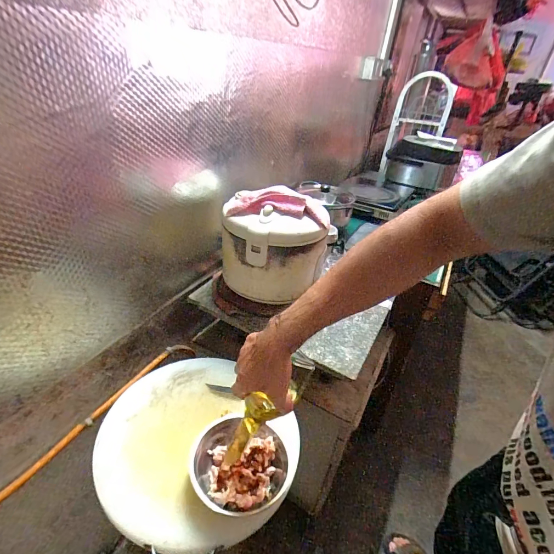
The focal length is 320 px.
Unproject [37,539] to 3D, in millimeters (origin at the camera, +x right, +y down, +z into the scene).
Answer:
(-551, 603, 733)

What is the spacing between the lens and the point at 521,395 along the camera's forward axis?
1855 mm

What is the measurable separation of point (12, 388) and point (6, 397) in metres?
0.018

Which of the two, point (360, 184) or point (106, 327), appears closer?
point (106, 327)

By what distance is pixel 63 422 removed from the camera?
68.7cm

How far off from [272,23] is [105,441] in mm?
1085

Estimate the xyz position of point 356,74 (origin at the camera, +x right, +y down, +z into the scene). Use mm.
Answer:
(471, -1197, 1885)

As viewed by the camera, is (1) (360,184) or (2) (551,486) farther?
(1) (360,184)

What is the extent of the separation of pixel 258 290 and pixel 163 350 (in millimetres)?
341

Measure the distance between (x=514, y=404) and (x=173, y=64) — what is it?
2215 millimetres

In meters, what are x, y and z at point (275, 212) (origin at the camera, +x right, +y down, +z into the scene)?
(-0.003, -0.151, 0.747)

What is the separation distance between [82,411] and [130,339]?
0.595 feet

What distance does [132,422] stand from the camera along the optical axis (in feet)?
2.011

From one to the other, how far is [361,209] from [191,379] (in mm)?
1029

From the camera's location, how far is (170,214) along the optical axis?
2.954ft

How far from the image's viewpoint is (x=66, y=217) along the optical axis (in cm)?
54.6

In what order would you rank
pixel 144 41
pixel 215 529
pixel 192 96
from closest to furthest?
1. pixel 215 529
2. pixel 144 41
3. pixel 192 96

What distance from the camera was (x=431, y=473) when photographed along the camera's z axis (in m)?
1.443

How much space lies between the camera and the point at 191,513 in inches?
19.77

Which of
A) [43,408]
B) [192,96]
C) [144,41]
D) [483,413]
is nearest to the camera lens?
[144,41]

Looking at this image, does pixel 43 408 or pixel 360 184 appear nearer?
pixel 43 408

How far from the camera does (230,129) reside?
0.875 meters

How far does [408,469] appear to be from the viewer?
1457 mm
